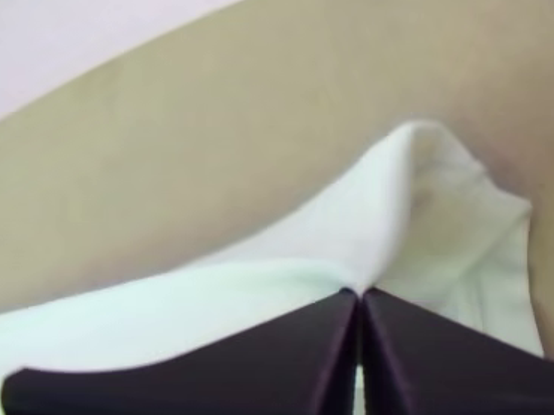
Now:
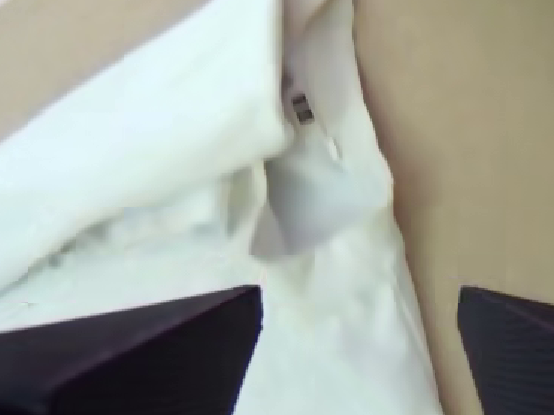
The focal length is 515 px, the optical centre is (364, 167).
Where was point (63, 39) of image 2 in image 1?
[91, 192]
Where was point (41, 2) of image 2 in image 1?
[59, 124]
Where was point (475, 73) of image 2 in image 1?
out of view
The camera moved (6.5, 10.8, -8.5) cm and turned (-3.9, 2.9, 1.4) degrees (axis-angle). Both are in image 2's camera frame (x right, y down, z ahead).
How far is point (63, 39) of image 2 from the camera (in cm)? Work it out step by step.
Match in image 1: (91, 192)
Lens distortion: too large to triangulate
Estimated depth ≈ 36.9 cm
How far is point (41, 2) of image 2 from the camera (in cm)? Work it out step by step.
Match in image 1: (59, 124)
Lens distortion: too large to triangulate
Estimated depth ≈ 39.4 cm
